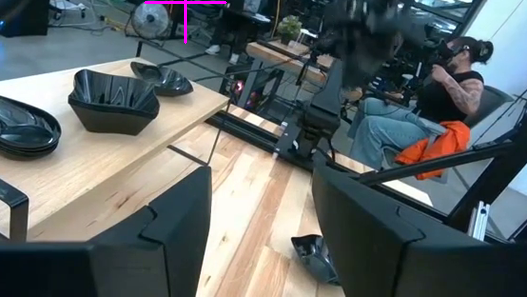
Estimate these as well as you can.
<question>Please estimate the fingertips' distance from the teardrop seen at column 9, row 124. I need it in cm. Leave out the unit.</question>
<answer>25.8</answer>
